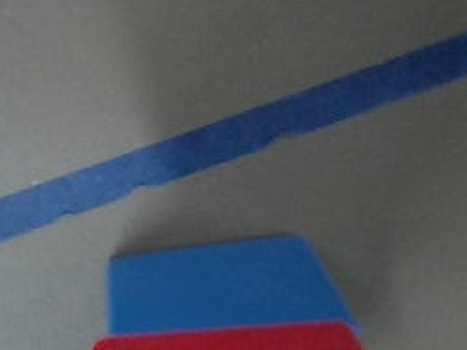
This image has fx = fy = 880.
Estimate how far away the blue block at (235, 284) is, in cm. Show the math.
Physical size ~ 4.8 cm
Opposite edges: (108, 289), (329, 281)
Apparent size = sqrt((329 - 108)**2 + (289 - 281)**2) = 221 px
Distance from the camera = focal length * physical size / apparent size = 880 * 4.8 / 221 = 19.1 cm
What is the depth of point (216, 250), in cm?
20.7
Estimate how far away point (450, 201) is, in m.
0.213
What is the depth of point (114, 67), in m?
0.193
